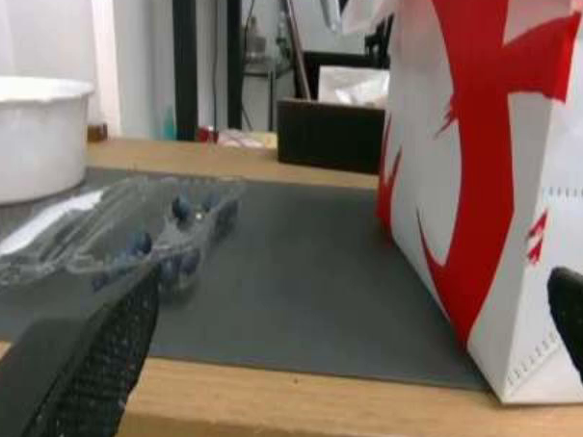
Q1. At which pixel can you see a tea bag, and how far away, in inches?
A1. Tea bag not visible

Q2. Does this frame include the bag? Answer yes or no.
A2. Yes

